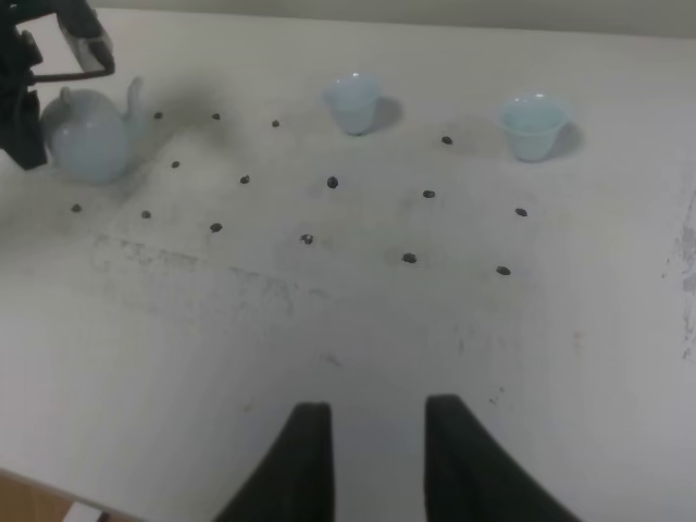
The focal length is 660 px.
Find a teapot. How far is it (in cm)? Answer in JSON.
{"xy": [90, 140], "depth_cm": 57.3}
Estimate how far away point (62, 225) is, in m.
0.580
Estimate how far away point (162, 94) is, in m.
0.707
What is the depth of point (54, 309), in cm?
51.3
